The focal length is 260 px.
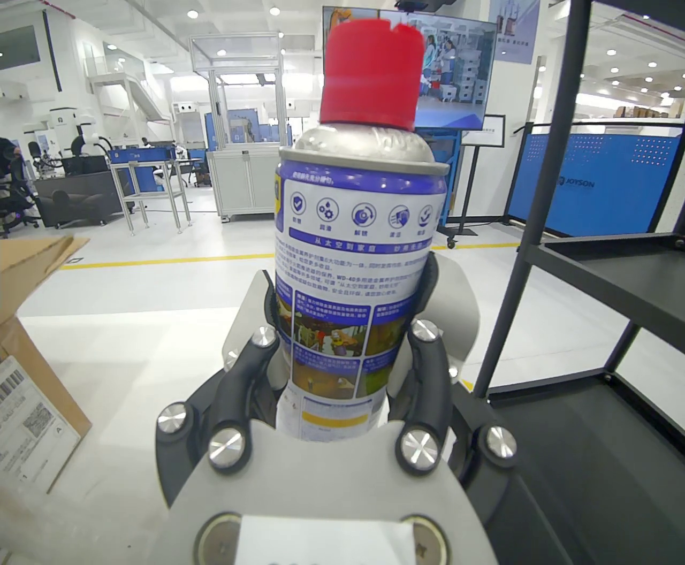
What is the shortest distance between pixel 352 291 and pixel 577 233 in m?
3.183

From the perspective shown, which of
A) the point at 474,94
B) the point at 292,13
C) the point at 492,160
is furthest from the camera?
the point at 292,13

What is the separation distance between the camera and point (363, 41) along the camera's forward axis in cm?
6.7

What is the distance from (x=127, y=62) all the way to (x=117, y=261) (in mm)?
4425

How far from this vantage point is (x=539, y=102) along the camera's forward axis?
108.49 inches

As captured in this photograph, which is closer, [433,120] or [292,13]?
[433,120]

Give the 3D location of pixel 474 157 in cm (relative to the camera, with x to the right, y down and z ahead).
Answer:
(143.8, -118.1, 254.3)

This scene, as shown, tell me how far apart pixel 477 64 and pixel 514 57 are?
0.852 m

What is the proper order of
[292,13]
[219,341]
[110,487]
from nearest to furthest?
[110,487]
[219,341]
[292,13]

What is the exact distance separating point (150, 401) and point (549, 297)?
2.097 m

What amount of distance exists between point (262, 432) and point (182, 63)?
6.309 meters

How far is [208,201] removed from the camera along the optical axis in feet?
13.713

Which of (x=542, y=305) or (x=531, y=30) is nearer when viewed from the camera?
(x=542, y=305)

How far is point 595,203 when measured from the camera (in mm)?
2047

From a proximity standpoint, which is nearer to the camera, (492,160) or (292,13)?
(492,160)

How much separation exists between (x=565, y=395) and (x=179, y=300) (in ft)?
6.152

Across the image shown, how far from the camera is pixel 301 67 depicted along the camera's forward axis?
4348 mm

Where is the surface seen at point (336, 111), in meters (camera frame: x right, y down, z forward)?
(0.001, -0.049, 0.077)

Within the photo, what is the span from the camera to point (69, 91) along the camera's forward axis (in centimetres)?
361.4

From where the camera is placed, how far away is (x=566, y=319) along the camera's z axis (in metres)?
1.391

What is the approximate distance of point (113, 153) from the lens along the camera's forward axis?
2.637 metres

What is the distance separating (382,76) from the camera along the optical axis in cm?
7.1

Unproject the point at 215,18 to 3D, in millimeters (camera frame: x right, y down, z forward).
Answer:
(-1830, -3947, 3670)
